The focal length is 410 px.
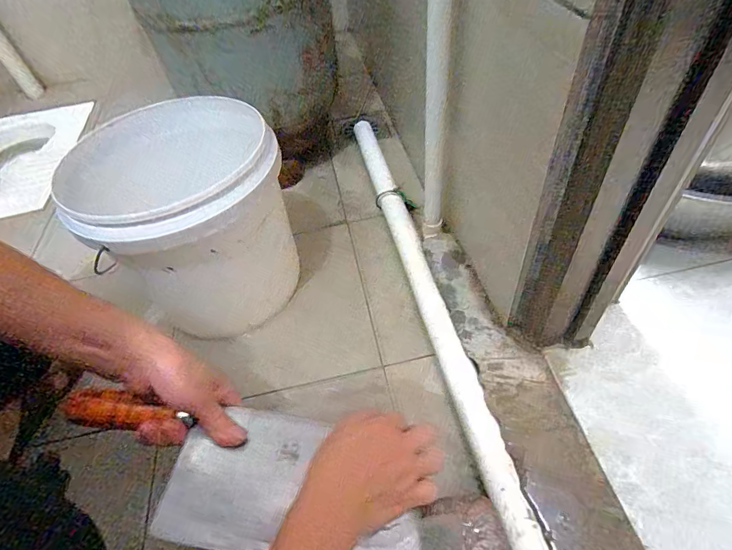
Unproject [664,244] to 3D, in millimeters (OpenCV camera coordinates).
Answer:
(424, -43, 581)

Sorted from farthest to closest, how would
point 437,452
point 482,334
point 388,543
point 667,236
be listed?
point 667,236
point 482,334
point 437,452
point 388,543

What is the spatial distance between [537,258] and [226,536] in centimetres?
42.6

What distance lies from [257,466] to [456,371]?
24.9cm

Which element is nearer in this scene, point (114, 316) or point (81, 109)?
point (114, 316)

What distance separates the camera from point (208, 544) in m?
0.31

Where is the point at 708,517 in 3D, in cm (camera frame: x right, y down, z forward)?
(31.1, 22.0, 37.1)

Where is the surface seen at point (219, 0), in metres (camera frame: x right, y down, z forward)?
(-0.205, -0.384, 0.572)

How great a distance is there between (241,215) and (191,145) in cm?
18.9

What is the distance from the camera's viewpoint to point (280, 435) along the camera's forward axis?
0.38 m

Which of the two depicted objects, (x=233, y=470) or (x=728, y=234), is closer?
(x=233, y=470)

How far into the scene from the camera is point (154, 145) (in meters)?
0.56

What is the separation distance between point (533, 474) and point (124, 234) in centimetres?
48.3

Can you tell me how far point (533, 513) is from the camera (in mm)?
388

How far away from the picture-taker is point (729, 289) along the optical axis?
514mm

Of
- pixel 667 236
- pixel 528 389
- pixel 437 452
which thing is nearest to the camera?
pixel 437 452

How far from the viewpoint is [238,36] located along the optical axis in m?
0.60

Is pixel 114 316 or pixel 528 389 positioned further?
pixel 528 389

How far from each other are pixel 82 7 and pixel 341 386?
1314 millimetres

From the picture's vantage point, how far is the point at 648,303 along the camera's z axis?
1.698ft

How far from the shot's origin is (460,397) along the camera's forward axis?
473mm

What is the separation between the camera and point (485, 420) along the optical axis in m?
0.45

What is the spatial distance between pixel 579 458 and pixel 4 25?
5.684 ft
